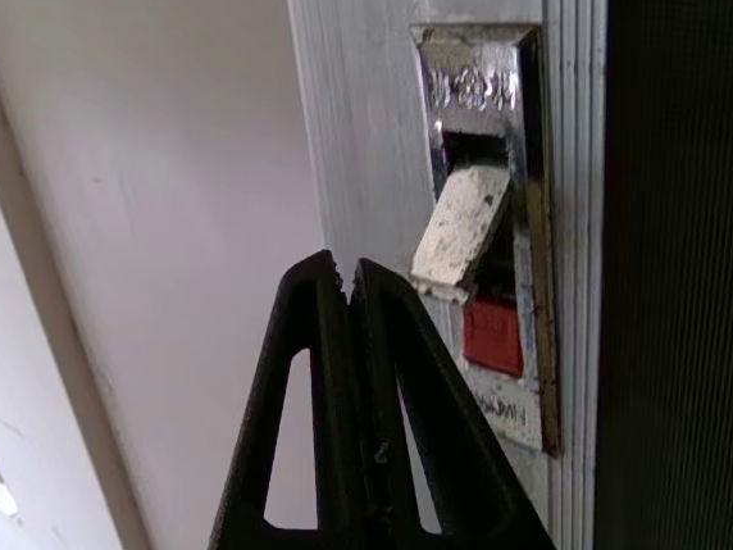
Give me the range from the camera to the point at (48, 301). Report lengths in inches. Roughly 34.3 in from the viewpoint.
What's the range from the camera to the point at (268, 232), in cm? 58.2 cm, roughly.
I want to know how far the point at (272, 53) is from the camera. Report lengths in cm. 49.7 cm or so.
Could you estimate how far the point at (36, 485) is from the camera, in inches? Roughly 46.9 in.
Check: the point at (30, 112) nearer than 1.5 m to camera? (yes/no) yes
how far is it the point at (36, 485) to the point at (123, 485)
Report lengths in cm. Somewhere around 27.0 cm.
